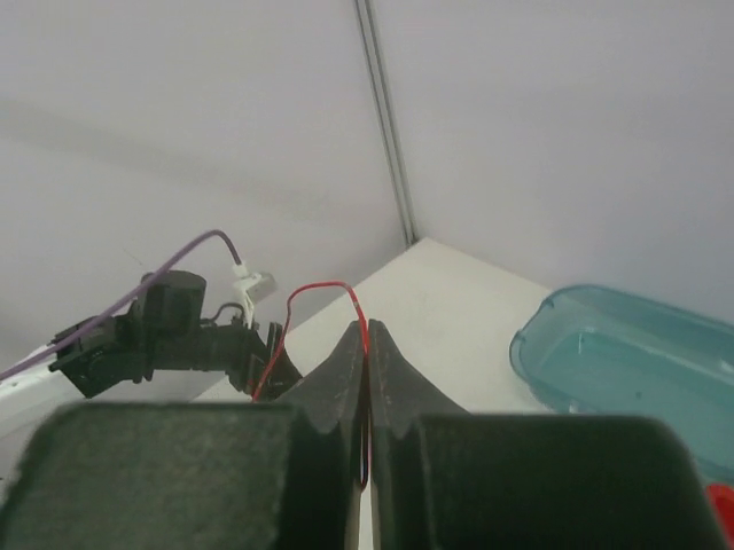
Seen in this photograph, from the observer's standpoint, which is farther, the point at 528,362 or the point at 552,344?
the point at 552,344

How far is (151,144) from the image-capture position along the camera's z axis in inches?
29.62

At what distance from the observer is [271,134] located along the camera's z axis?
2.874ft

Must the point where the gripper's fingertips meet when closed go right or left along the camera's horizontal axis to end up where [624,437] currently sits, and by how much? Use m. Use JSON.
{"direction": "right", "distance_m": 0.020}

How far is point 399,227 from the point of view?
118.9cm

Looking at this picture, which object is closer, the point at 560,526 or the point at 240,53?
the point at 560,526

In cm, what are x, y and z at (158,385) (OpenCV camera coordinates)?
(-43.5, 21.7, 92.3)

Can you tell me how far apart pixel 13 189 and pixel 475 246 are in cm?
86.9

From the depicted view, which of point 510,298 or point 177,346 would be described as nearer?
point 177,346

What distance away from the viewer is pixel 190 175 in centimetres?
81.1

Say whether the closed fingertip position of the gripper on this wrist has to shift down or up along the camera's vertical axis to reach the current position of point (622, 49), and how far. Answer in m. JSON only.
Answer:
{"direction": "up", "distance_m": 0.320}

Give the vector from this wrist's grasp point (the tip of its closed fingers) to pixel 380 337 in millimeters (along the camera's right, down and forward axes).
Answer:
(5, -2, -28)

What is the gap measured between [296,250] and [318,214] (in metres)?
0.094

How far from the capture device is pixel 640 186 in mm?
660

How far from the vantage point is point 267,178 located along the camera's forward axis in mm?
907

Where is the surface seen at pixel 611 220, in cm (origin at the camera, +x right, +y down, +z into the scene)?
(39.9, -9.9, 72.9)

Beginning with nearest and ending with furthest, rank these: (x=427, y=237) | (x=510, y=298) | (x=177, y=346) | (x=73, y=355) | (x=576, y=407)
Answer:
(x=73, y=355) → (x=177, y=346) → (x=576, y=407) → (x=510, y=298) → (x=427, y=237)

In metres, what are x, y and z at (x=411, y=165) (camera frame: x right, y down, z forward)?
(0.101, -0.273, 1.056)

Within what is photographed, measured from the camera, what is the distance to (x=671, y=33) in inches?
20.89

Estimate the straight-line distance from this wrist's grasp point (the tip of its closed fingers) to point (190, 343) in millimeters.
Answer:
432

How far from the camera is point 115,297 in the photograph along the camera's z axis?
808 mm

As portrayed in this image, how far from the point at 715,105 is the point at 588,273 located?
34.9 centimetres

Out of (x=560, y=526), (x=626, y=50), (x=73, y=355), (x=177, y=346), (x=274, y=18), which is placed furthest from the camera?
(x=274, y=18)

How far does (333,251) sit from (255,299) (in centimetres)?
51.8

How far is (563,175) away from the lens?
0.753m

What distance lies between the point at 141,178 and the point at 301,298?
43.8 centimetres

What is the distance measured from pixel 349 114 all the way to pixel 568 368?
671 mm
